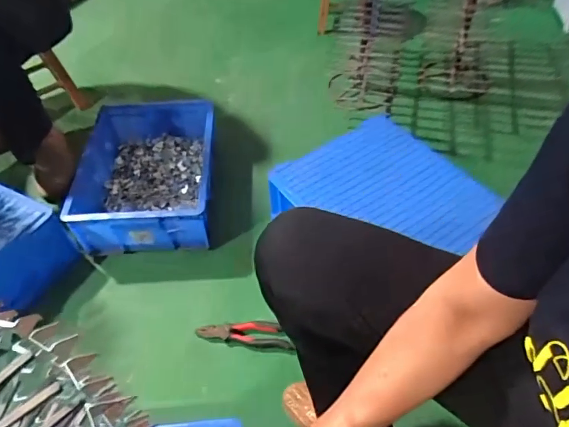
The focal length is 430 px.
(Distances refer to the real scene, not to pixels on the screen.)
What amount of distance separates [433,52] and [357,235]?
1.023 meters

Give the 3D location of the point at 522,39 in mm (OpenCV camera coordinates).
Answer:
(775, -566, 1411)

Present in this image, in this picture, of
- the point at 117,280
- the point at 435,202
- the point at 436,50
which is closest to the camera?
the point at 435,202

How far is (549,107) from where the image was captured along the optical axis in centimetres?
120.4

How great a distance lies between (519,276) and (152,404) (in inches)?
26.96

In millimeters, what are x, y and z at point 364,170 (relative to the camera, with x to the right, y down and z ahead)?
(172, -92, 927)

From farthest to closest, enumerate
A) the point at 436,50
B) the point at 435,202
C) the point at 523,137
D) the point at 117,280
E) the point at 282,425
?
1. the point at 436,50
2. the point at 523,137
3. the point at 117,280
4. the point at 435,202
5. the point at 282,425

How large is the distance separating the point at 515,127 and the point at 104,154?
1103mm

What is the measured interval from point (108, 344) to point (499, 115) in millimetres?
1138

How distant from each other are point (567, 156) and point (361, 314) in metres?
0.288

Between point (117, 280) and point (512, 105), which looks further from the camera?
point (512, 105)

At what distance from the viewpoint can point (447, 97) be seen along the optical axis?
1.233m

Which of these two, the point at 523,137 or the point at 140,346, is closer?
the point at 140,346

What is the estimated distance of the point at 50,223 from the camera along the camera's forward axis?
0.898 meters

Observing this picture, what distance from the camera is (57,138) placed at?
1.131m

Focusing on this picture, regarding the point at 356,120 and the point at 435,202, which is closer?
the point at 435,202

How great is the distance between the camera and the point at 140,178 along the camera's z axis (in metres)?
1.111

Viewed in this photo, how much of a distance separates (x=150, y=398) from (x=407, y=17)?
1.141 metres

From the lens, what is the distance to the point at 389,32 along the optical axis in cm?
119.3

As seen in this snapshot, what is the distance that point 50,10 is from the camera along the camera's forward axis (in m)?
1.122

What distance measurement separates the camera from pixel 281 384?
2.676 feet

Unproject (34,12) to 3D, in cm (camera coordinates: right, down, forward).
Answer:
(-63.3, -50.9, 109.6)

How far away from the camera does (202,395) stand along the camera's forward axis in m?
0.813
